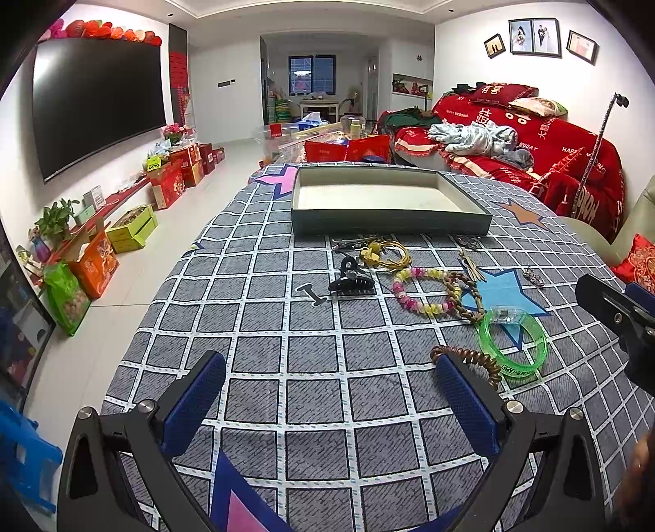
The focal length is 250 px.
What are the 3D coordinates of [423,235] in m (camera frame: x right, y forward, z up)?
(0.125, 0.321, 0.060)

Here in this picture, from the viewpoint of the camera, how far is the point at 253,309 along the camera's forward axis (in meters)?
0.218

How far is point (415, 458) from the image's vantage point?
0.396 ft

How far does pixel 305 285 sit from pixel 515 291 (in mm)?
237

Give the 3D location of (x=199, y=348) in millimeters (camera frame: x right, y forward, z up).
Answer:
(-108, 184, -56)

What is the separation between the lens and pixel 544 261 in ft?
0.934

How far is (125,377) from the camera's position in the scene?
151 millimetres

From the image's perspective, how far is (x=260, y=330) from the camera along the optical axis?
200 millimetres

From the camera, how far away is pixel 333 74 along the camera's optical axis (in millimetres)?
4444

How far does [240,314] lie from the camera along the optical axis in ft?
0.704

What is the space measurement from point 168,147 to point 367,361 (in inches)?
117.24

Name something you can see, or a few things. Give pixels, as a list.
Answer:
- beaded bracelet (422, 291)

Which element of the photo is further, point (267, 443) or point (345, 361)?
point (345, 361)

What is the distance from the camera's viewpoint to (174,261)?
1.230 meters

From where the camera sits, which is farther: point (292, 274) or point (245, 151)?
point (245, 151)

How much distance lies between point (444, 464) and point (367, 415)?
63 mm

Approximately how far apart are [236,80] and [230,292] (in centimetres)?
498.0

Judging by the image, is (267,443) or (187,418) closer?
(187,418)
